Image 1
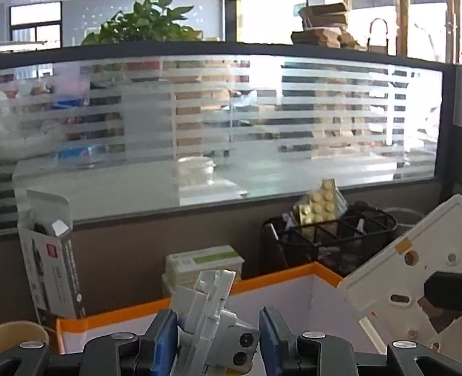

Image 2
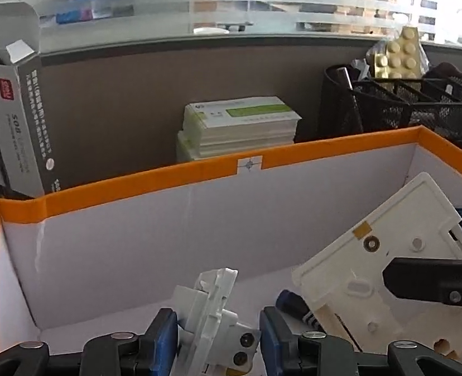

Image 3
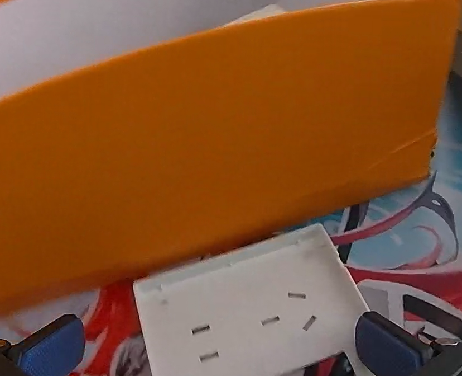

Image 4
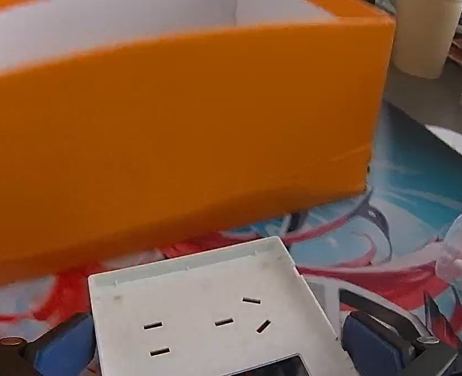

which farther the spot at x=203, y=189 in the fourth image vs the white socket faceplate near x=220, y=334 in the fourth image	The spot at x=203, y=189 in the fourth image
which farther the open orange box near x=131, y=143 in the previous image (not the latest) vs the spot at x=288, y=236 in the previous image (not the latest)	The spot at x=288, y=236 in the previous image (not the latest)
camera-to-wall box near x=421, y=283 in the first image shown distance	7.5 inches
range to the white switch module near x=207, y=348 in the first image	5.0 inches
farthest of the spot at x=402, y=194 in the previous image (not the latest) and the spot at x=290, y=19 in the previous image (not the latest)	The spot at x=402, y=194 in the previous image (not the latest)
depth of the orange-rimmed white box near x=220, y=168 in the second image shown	9.0 inches
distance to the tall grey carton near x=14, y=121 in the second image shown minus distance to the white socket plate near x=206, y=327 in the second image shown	5.4 inches
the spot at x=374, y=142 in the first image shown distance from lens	25.7 inches
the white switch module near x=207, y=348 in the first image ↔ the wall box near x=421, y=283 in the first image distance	4.8 inches
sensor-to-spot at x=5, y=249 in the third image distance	5.5 inches
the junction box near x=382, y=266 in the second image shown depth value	7.1 inches
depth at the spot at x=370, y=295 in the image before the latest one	6.4 inches
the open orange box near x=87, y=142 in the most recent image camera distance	5.8 inches
